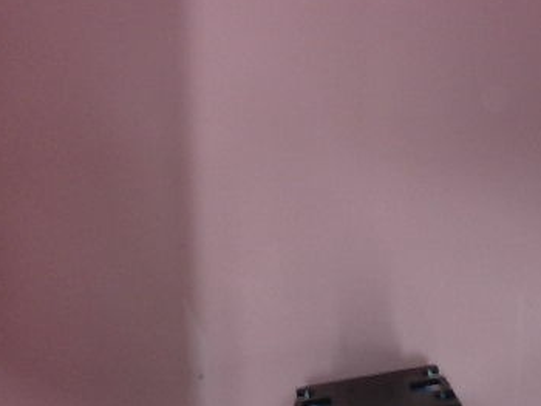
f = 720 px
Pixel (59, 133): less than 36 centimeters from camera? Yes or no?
Yes
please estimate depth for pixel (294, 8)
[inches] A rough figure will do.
6 inches
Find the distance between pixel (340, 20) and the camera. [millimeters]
152 millimeters
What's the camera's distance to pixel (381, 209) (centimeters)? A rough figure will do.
16 centimeters
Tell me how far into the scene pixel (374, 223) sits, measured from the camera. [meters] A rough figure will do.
0.16 meters
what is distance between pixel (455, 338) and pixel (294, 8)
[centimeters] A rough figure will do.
8 centimeters
